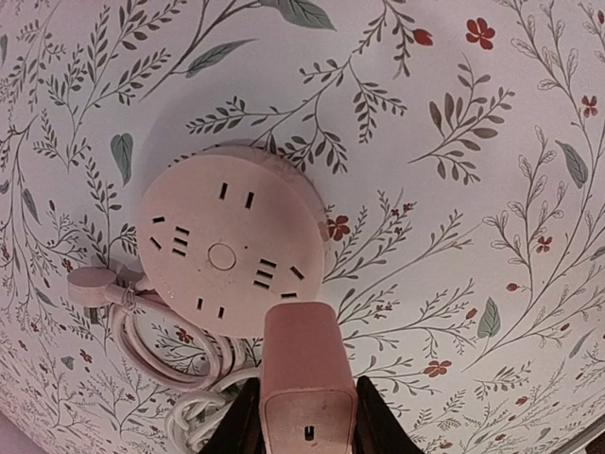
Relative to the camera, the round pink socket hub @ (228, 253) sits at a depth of 15.2 cm.
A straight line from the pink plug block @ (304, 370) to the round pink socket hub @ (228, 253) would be 8.3 cm long.
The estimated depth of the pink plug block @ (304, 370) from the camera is 8.2 cm.
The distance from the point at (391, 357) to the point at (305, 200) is 12.6 cm.
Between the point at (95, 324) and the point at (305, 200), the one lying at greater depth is the point at (95, 324).
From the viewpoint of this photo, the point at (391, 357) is 19.7 cm away.
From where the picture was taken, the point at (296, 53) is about 14.2 cm away.
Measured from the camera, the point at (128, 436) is 30.2 cm away.
